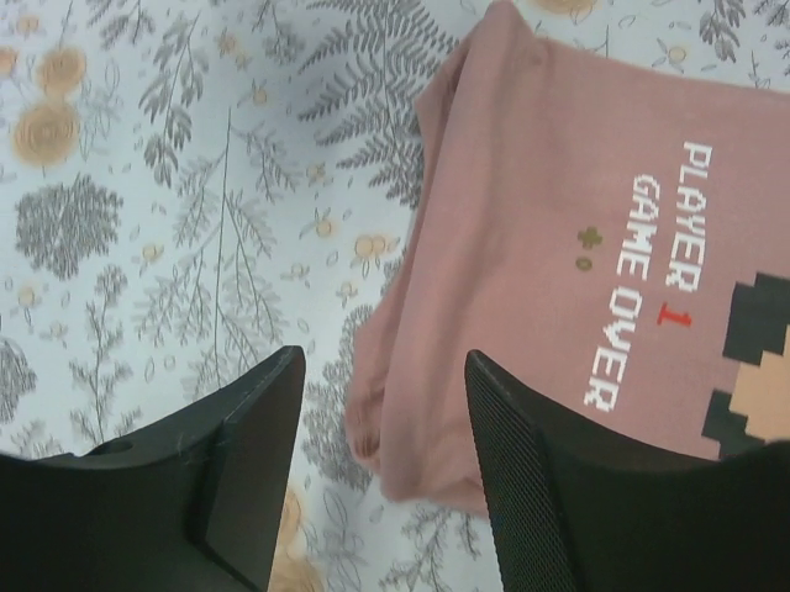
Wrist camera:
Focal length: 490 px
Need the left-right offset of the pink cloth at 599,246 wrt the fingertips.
9.9 centimeters right

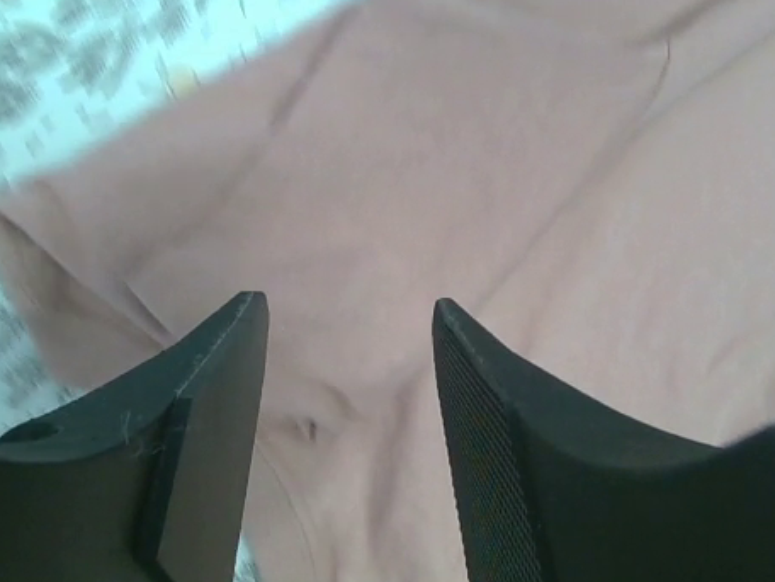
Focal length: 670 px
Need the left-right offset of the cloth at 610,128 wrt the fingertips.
10.8 centimeters right

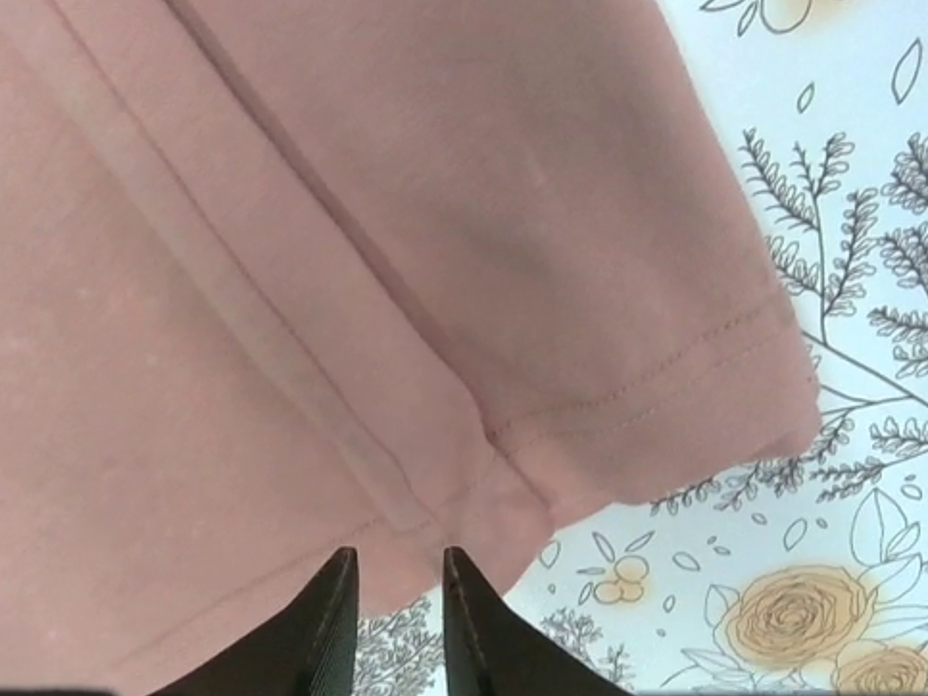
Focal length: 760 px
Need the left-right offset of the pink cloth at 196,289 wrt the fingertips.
4.3 centimeters left

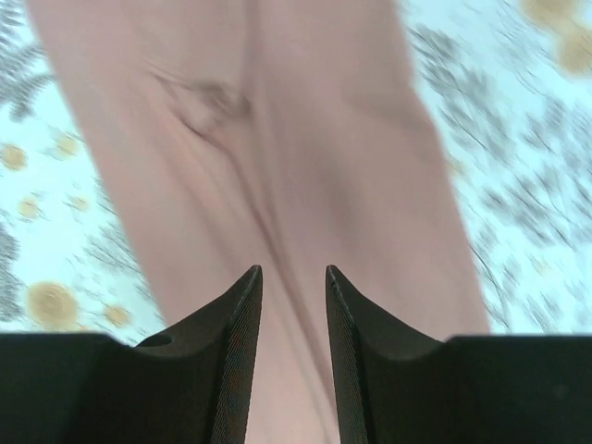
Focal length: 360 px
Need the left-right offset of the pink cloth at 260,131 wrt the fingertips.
2.4 centimeters left

